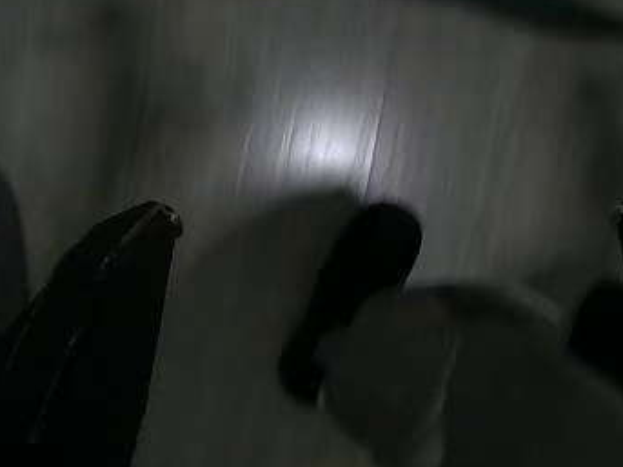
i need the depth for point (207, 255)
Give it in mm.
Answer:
609 mm
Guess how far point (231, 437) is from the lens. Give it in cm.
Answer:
63.8 cm
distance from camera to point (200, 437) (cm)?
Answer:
63.5 cm
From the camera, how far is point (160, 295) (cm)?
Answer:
10.4 cm
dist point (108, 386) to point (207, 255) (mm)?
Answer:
529 mm
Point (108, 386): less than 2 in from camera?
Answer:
No
